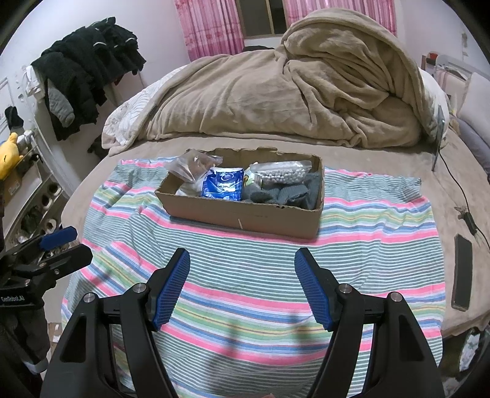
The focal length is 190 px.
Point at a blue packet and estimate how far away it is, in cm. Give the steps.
Pixel: (221, 187)
Opposite edges: (203, 180), (242, 185)
Size in the image = √((242 - 203)² + (185 - 180)²) = 39 px
Real size ≈ 6.0 cm
Distance = focal length · real size / size in the image = 190 · 6.0 / 39 = 29.2 cm
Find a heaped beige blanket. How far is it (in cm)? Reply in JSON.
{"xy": [291, 91], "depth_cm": 42.9}
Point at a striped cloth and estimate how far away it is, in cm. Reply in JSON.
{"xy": [275, 268], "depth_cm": 24.2}
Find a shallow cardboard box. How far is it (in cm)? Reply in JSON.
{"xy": [245, 216], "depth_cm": 25.8}
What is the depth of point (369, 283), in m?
0.19
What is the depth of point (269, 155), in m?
0.32
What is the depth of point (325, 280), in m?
0.08
